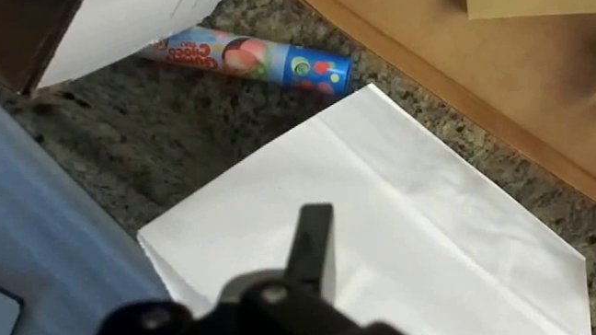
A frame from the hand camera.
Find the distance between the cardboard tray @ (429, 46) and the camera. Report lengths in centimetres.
55.3 centimetres

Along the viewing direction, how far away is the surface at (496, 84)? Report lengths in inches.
21.8 inches

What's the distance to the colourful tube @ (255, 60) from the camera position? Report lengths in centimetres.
55.9 centimetres

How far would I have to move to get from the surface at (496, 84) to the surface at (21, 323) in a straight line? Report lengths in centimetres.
43.6 centimetres

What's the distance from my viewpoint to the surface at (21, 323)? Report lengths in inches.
23.0 inches

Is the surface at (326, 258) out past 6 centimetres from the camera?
yep

